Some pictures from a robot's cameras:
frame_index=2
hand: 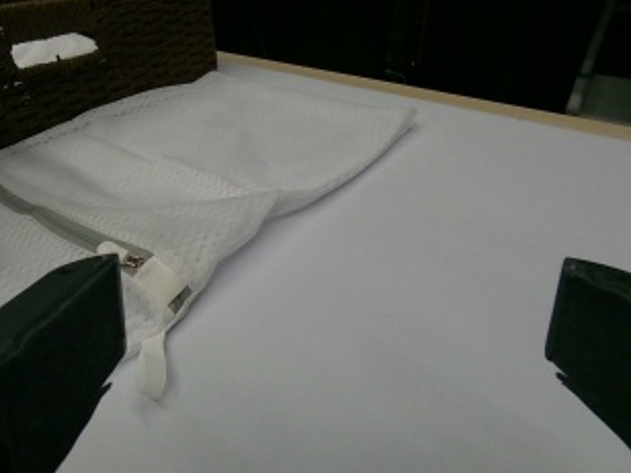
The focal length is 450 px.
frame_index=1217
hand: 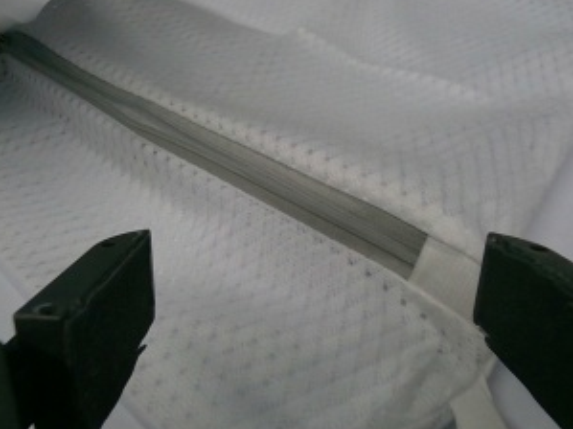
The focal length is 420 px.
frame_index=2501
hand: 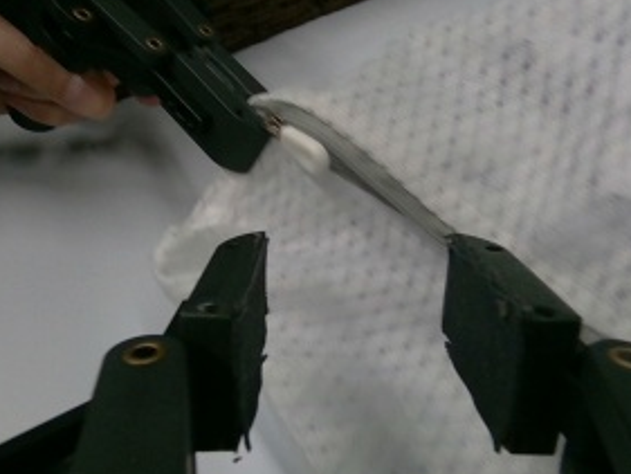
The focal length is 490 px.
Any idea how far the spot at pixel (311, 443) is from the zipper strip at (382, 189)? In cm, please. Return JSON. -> {"answer_cm": 8.0}
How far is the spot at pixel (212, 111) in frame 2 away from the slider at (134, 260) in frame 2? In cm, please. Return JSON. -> {"answer_cm": 25.7}
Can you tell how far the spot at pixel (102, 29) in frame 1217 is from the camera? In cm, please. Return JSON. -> {"answer_cm": 22.8}
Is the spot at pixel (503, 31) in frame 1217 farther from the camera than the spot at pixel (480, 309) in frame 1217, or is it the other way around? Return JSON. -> {"answer": "spot at pixel (503, 31) in frame 1217"}
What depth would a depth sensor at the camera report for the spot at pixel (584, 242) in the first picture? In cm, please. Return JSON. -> {"answer_cm": 27.1}
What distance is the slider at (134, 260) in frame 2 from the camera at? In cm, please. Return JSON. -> {"answer_cm": 23.0}
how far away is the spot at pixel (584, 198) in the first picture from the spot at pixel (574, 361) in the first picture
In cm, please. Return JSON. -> {"answer_cm": 26.6}
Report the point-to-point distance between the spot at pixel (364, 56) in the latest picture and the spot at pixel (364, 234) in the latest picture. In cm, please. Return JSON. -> {"answer_cm": 16.5}
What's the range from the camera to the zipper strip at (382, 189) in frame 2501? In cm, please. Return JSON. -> {"answer_cm": 15.7}
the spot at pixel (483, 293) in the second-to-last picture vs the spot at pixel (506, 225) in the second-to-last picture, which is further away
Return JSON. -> {"answer": "spot at pixel (506, 225) in the second-to-last picture"}
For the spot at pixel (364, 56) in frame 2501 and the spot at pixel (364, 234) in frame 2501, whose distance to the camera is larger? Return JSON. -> {"answer": "spot at pixel (364, 56) in frame 2501"}
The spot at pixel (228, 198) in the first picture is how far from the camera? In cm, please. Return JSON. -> {"answer_cm": 31.3}
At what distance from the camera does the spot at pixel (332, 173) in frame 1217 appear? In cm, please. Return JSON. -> {"answer_cm": 14.2}
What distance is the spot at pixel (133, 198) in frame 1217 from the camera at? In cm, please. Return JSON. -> {"answer_cm": 17.0}
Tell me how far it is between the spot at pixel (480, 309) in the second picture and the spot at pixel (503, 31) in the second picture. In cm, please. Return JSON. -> {"answer_cm": 19.0}
